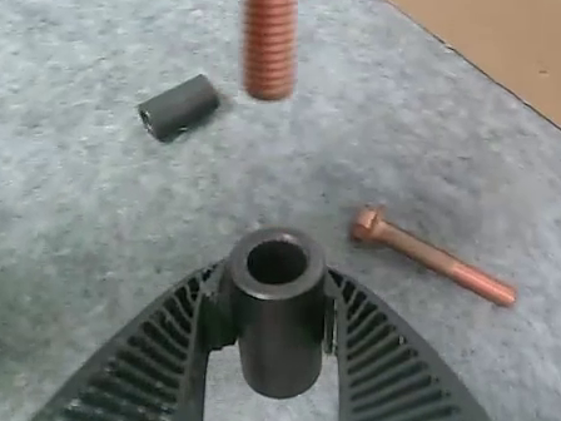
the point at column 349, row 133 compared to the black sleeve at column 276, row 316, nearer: the black sleeve at column 276, row 316
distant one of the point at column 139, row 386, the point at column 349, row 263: the point at column 349, row 263
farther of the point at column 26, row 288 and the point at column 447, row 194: the point at column 447, row 194
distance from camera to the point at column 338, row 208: 10.2 inches
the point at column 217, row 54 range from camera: 11.6 inches
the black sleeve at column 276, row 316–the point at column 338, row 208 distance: 5.8 inches
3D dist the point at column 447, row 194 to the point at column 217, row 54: 5.4 inches
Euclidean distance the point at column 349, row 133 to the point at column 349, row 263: 2.7 inches
